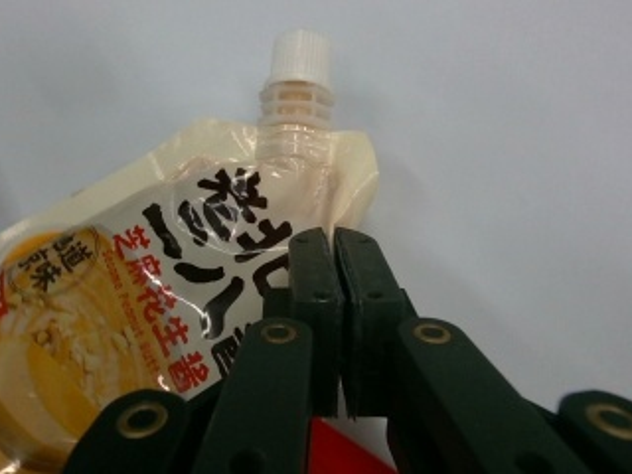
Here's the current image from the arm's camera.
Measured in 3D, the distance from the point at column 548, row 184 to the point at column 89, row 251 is 13.5 centimetres.
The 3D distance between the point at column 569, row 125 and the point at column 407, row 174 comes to 5.7 centimetres.
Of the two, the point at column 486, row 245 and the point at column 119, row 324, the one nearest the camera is the point at column 119, row 324.
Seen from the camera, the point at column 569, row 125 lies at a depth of 14.4 centimetres.
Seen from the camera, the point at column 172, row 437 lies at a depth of 5.2 centimetres.
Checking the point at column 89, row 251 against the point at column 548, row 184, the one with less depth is the point at column 89, row 251.
